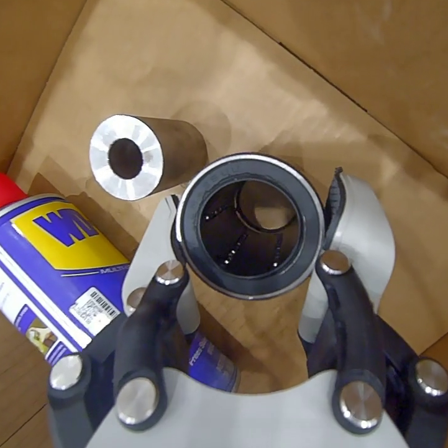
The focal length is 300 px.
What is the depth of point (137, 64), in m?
0.174
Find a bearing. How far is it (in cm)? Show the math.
Location: (302, 255)
Edges: (220, 292), (280, 160)
Span in pixels = √((280 - 220)² + (292 - 160)²) = 145 px
True span ≈ 4.8 cm
Depth = focal length × true span / span in pixels = 300 × 4.8 / 145 = 9.9 cm
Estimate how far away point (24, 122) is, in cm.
19.8
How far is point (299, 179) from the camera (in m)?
0.099
